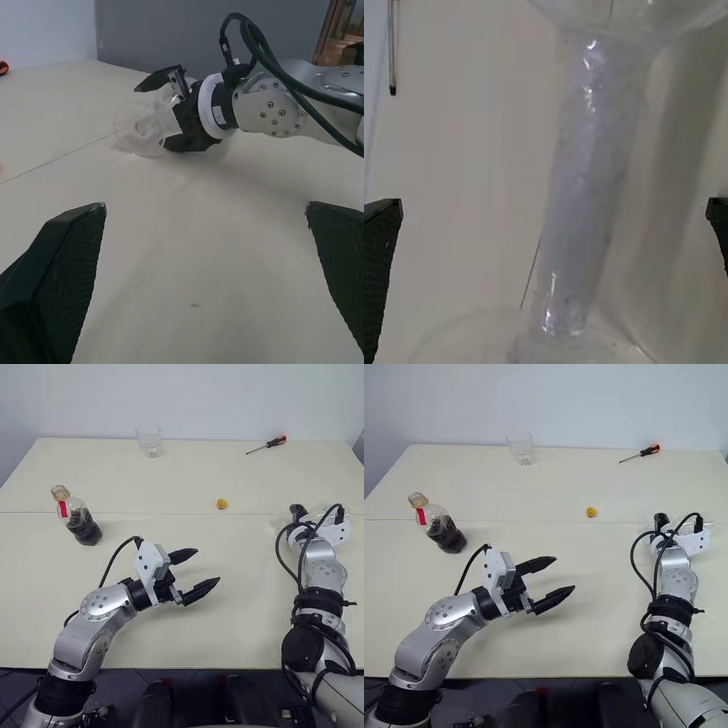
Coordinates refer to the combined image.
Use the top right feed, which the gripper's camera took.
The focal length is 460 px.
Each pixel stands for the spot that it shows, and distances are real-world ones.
The estimated distance from the spot at 639,353 to the spot at 388,41 is four hundred sixty-two millimetres.
The spot at 372,35 has a depth from the camera of four hundred eighty-eight millimetres.
Seen from the camera, the spot at 388,41 lies further off than the spot at 708,205 by about three hundred ninety millimetres.
The spot at 680,191 lies at a distance from the spot at 715,212 of about twelve millimetres.
Depth comparison of the spot at 715,212 and the spot at 639,353: the farther is the spot at 639,353.
From where the picture was taken, the spot at 388,245 is about eighty-eight millimetres away.
The range from the camera to the spot at 680,191 is one hundred thirteen millimetres.
The spot at 388,245 and the spot at 708,205 sit about sixty-eight millimetres from each other.
